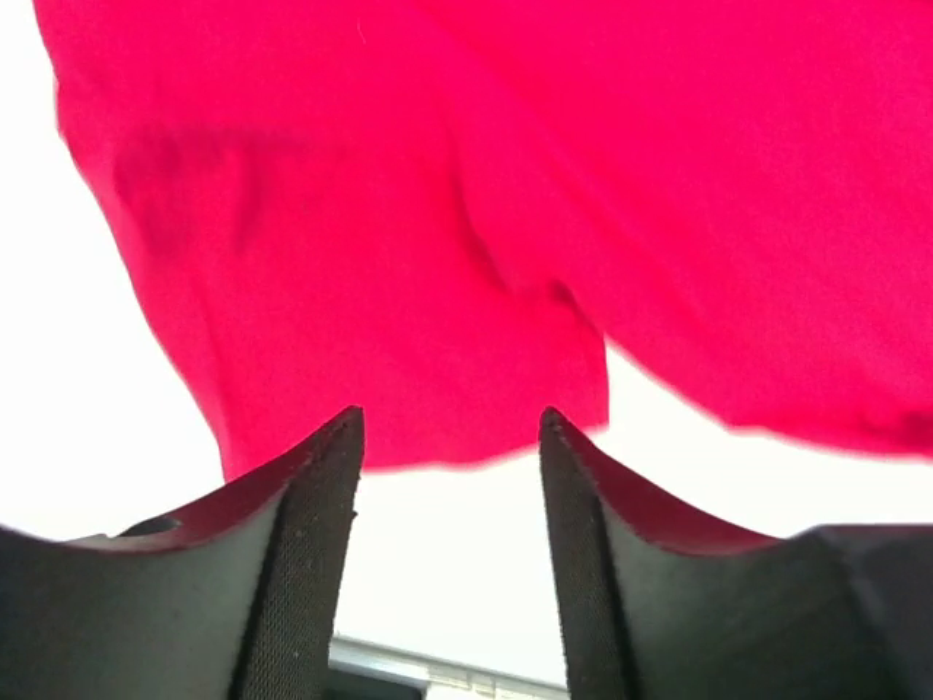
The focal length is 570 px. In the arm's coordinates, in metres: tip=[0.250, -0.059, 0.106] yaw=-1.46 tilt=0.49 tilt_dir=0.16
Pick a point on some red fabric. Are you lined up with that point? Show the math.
Red fabric: pixel (397, 207)
Going straight down, the gripper lands at: (459, 335)
Gap right in the picture ≈ -0.025 m
Gap up in the picture ≈ 0.051 m
Picture right, in the arm's axes = (cos(yaw), sin(yaw)) = (cos(-1.46), sin(-1.46)) = (0.111, -0.994)
Picture up, in the arm's axes = (-sin(yaw), cos(yaw)) = (0.994, 0.111)
Move = gap right × picture right + gap up × picture up = -0.025 × (0.111, -0.994) + 0.051 × (0.994, 0.111) = (0.048, 0.031) m
Goal = tip + move = (0.250, -0.059) + (0.048, 0.031) = (0.298, -0.028) m
Length of the move = √(0.048² + 0.031²) = 0.057 m
Lined up (within 0.02 m)? 0.057 ≥ 0.02, so no
